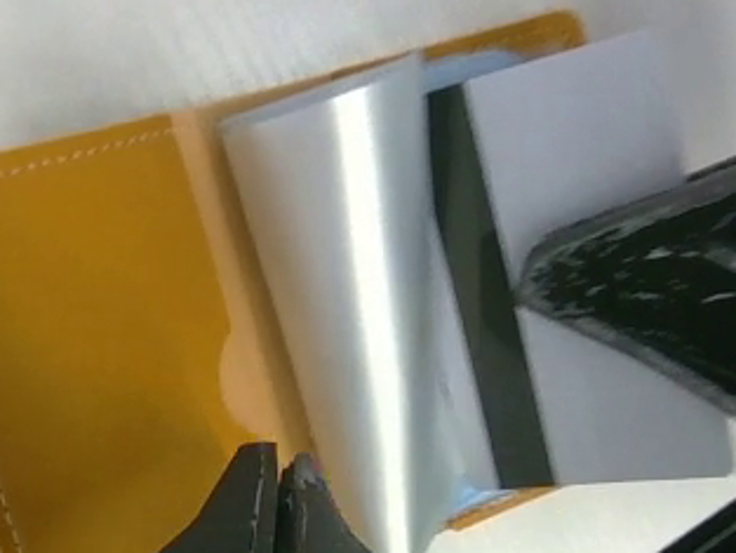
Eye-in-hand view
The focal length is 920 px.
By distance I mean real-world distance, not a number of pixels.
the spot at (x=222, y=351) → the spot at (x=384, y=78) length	0.06 metres
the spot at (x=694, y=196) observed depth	0.16 metres
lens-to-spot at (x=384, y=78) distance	0.17 metres
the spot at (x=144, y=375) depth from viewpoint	0.18 metres
